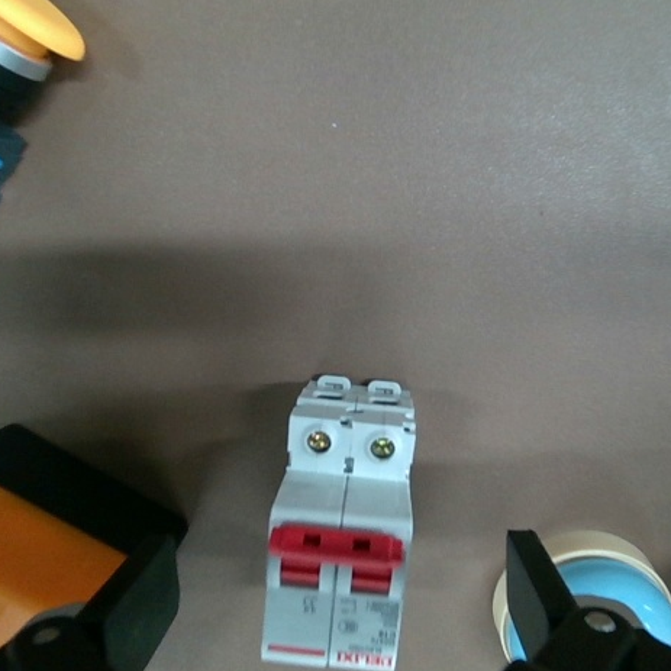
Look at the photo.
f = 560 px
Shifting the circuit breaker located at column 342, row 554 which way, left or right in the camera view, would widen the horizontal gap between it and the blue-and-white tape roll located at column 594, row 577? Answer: left
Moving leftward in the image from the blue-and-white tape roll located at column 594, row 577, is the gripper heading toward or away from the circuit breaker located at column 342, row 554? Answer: toward
